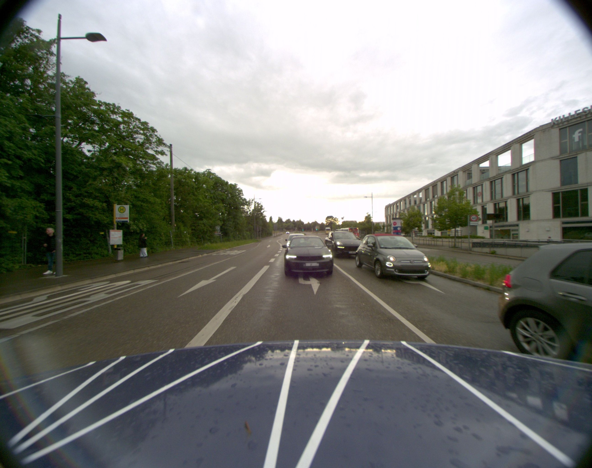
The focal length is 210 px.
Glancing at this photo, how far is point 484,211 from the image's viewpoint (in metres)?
37.9

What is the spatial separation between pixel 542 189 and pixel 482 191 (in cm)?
1067

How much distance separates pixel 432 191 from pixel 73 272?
67057mm

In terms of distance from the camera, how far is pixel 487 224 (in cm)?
3662

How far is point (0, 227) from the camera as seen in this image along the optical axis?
8.49 meters

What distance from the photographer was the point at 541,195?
2752 centimetres

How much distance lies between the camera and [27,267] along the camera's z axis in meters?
9.79

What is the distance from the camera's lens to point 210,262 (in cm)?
1338

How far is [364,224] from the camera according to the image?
51.8 m

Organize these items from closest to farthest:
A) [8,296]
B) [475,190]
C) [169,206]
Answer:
[8,296] → [169,206] → [475,190]

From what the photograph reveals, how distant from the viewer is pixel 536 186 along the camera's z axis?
91.7ft

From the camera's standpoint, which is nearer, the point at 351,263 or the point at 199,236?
the point at 351,263

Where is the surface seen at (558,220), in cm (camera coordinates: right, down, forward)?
(3294, -195, 2624)

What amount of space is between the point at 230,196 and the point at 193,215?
14653mm

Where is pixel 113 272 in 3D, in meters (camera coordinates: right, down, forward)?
(-8.34, 1.65, 9.46)

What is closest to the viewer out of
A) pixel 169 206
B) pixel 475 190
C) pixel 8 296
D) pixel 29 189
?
pixel 8 296

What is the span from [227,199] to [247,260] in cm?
2951

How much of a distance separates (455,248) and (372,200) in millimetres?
24461

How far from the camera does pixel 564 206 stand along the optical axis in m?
27.9

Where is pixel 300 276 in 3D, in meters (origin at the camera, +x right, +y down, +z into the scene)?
(0.14, 1.53, 7.85)

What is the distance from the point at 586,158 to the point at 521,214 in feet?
29.4

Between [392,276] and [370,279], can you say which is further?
[370,279]

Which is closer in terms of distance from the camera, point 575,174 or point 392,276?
point 392,276
